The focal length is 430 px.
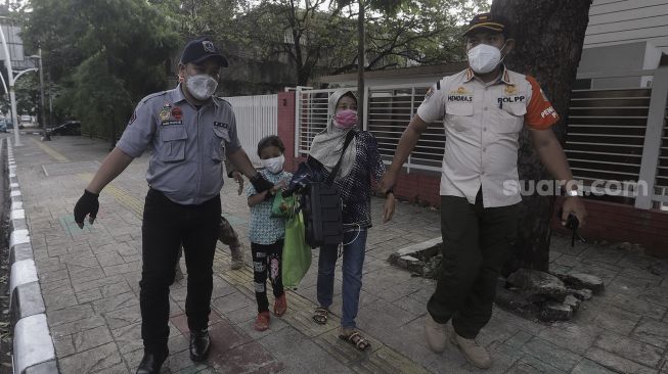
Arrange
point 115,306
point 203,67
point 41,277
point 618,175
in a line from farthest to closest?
1. point 618,175
2. point 41,277
3. point 115,306
4. point 203,67

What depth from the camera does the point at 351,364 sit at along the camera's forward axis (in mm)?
2699

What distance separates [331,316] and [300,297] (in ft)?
1.45

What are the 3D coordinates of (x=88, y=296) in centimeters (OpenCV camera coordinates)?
(-209, 94, 370)

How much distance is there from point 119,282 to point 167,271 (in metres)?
1.91

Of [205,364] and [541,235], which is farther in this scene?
[541,235]

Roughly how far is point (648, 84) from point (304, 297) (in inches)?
272

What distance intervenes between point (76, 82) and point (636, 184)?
18251 mm

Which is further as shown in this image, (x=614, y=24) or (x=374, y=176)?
(x=614, y=24)

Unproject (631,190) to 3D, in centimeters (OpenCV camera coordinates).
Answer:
(344, 4, 501)

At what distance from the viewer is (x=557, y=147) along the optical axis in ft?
8.33

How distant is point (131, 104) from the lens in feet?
54.9

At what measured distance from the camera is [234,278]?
411 cm

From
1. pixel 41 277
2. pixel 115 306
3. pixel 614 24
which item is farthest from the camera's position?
pixel 614 24

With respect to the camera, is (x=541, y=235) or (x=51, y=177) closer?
(x=541, y=235)

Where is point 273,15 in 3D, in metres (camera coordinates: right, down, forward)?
(-2.11, -6.00, 15.18)

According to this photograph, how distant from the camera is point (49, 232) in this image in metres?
5.65

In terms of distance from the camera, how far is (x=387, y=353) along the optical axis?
2.82 m

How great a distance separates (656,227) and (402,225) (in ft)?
9.55

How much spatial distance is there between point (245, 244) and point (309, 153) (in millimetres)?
2650

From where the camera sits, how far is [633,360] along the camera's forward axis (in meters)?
2.81

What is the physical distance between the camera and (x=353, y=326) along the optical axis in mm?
2920

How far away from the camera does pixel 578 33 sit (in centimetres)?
349
